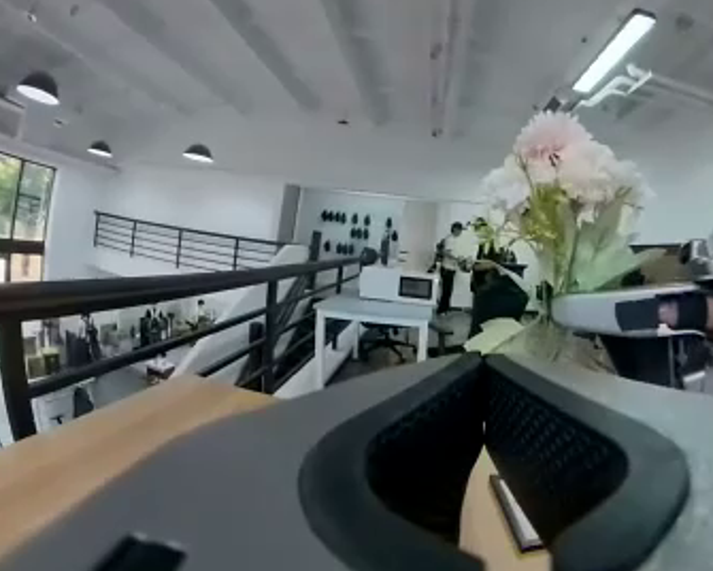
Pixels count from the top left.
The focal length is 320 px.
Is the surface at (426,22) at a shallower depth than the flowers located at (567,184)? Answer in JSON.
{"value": false}
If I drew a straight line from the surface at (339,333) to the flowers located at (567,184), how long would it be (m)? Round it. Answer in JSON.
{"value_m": 3.4}
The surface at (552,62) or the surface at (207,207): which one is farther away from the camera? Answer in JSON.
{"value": "surface at (207,207)"}
